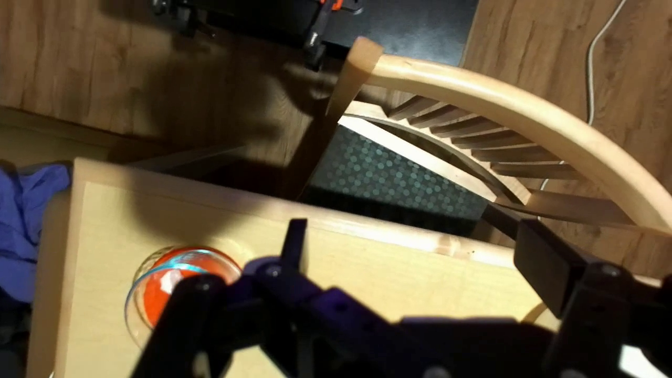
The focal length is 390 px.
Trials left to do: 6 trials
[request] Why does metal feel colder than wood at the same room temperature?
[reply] Metal conducts heat away from your skin faster than wood does.
[request] Estimate the camera's range to the wooden chair at (x=504, y=115).
[reply] The distance between the lens and the wooden chair at (x=504, y=115) is 44.7 centimetres.
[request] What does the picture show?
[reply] A black gripper is above a light wooden table holding a clear round container with something orange-red in it, next to a wooden chair with a dark patterned seat.
[request] Quick one: depth of pixel (x=104, y=208)?
[reply] The camera sees pixel (x=104, y=208) at a depth of 53.8 centimetres.
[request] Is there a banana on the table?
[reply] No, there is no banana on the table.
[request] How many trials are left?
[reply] There are 6 trials left.
[request] Does pixel (x=258, y=231) appear deeper in the image than pixel (x=72, y=20)? Yes or no?
[reply] No
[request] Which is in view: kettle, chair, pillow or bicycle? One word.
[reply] Chair
